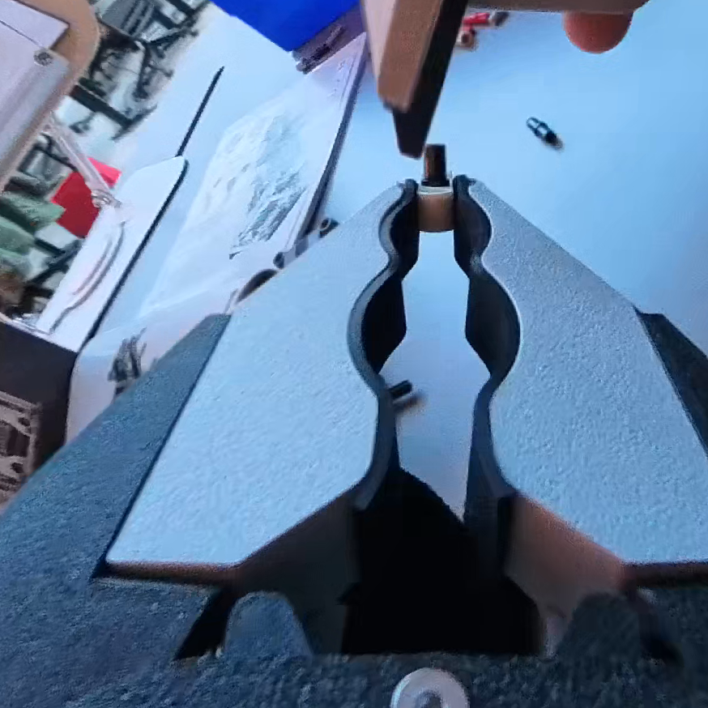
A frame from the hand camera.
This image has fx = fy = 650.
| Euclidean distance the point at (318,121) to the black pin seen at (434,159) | 28.9 cm |
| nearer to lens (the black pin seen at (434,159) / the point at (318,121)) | The black pin seen at (434,159) |
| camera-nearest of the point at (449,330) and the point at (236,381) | The point at (236,381) |
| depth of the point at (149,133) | 75.5 cm |
